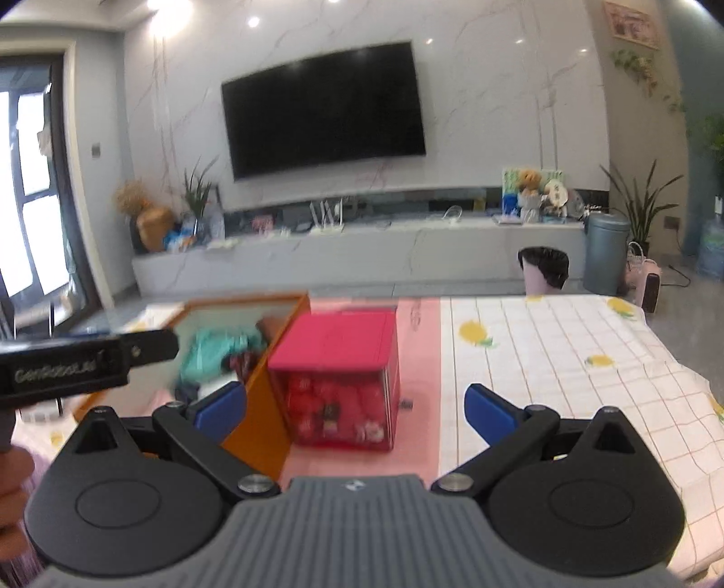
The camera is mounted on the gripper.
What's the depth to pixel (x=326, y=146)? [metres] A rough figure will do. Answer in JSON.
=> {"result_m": 1.8}
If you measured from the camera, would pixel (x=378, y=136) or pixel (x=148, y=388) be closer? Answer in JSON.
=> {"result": "pixel (x=148, y=388)"}
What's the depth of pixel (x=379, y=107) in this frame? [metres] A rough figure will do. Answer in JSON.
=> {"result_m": 1.6}
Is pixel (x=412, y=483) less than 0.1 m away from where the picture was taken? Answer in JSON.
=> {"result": true}
